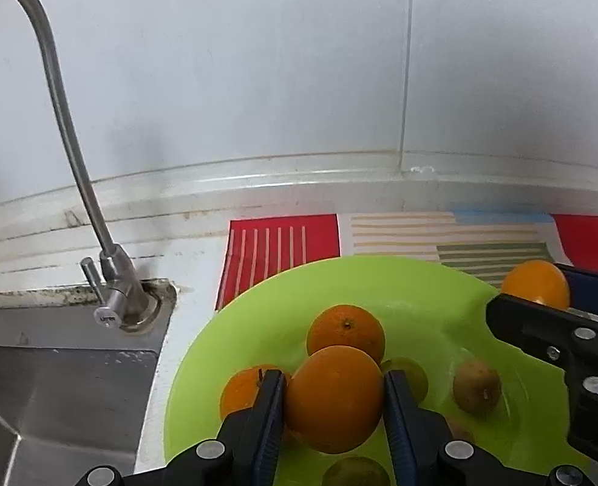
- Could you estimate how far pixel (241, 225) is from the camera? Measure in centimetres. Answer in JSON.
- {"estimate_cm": 30.3}
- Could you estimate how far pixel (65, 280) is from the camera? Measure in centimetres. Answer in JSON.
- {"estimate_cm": 29.7}
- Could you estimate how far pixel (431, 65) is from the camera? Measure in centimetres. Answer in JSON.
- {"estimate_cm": 25.3}
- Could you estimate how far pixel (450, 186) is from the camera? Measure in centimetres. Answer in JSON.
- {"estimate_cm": 30.0}
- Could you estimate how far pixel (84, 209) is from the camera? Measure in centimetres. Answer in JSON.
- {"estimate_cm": 31.2}
